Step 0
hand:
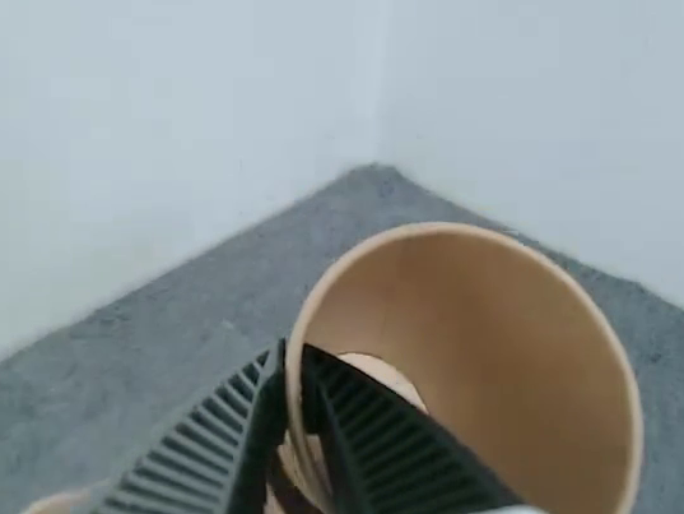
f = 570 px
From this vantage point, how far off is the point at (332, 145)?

Roughly 59.4 cm

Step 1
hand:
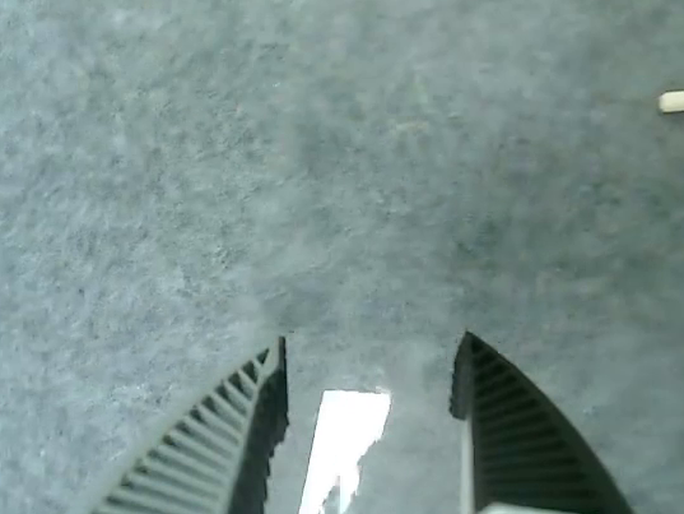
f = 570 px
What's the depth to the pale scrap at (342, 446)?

Roughly 19.7 cm

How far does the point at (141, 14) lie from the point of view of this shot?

Roughly 20.8 cm

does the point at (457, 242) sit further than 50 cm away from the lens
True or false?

False

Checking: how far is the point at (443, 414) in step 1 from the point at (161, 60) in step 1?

Roughly 15.8 cm

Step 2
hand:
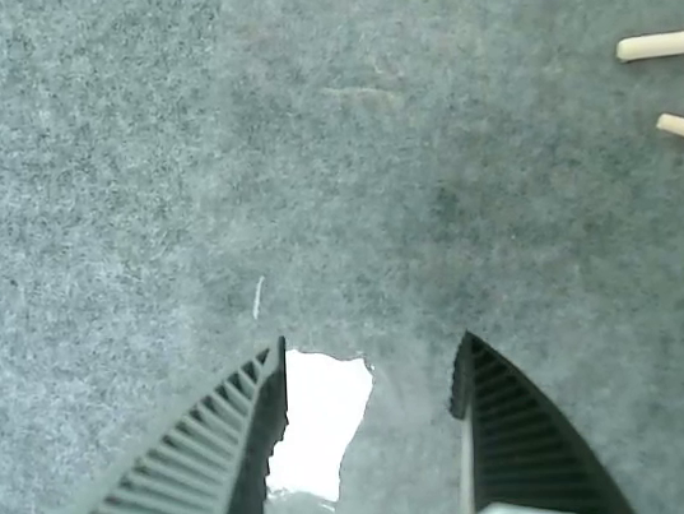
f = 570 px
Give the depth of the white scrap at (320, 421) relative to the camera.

Roughly 18.6 cm

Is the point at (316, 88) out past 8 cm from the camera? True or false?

True

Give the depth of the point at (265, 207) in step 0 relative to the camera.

Roughly 54.8 cm

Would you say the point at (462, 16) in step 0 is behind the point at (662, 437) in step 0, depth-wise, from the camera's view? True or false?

True

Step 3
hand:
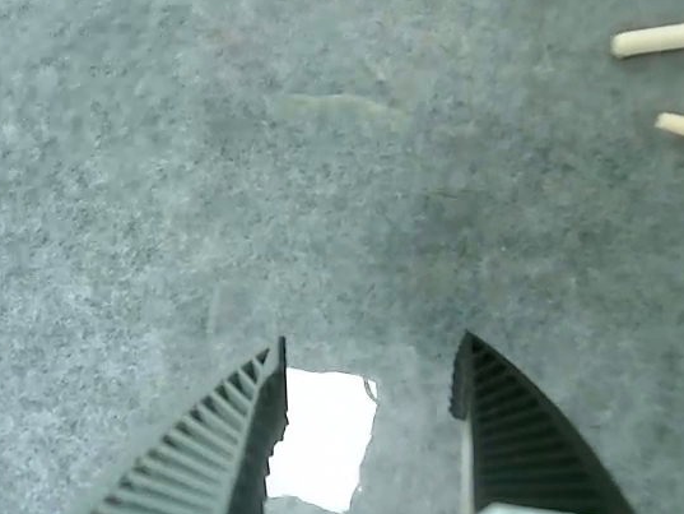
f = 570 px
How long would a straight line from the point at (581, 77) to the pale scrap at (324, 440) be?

Roughly 12.5 cm

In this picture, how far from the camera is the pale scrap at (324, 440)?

Roughly 17.2 cm

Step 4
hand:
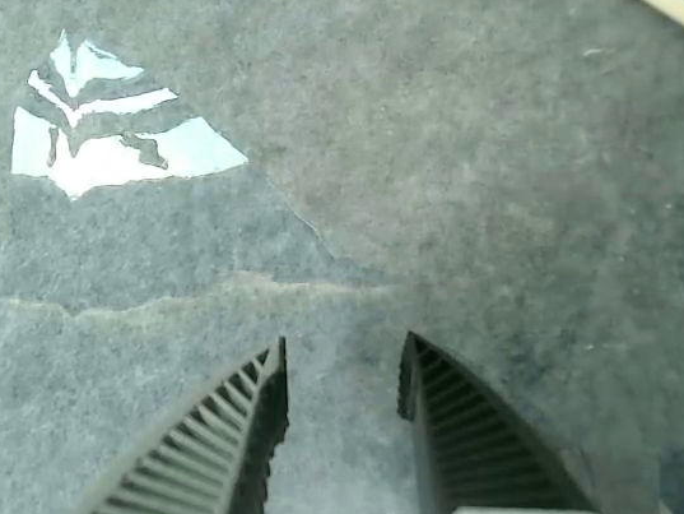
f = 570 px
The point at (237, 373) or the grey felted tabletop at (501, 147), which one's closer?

The point at (237, 373)

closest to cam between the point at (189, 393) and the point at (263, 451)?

The point at (263, 451)

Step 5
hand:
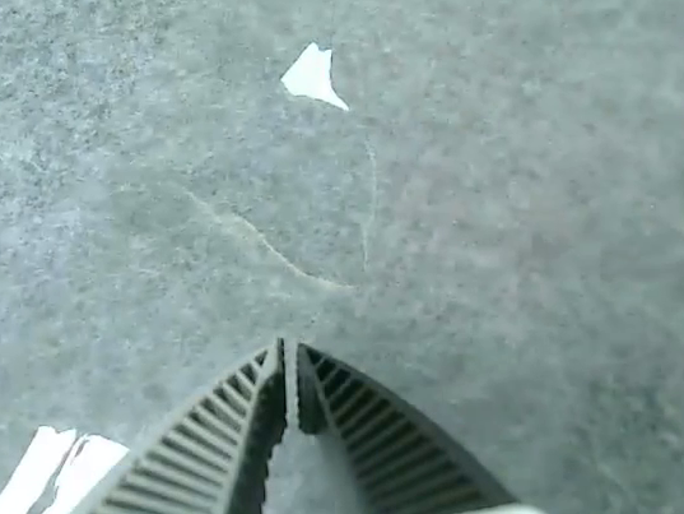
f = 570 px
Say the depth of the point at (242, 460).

Roughly 9.3 cm

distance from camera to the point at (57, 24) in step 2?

Roughly 19.1 cm

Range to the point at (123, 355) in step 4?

Roughly 16.1 cm

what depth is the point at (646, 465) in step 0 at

Roughly 39.1 cm

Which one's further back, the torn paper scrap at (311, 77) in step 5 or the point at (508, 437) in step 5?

The torn paper scrap at (311, 77) in step 5

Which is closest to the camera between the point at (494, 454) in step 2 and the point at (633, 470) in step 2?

The point at (494, 454) in step 2

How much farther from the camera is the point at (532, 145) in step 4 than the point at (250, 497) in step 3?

4.6 cm

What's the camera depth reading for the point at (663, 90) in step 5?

Roughly 16.0 cm

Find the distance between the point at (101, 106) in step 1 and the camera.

Roughly 21.3 cm

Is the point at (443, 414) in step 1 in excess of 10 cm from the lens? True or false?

True

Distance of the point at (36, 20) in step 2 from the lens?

Roughly 19.2 cm

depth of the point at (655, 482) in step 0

Roughly 38.1 cm

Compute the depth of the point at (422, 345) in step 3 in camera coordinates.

Roughly 16.6 cm

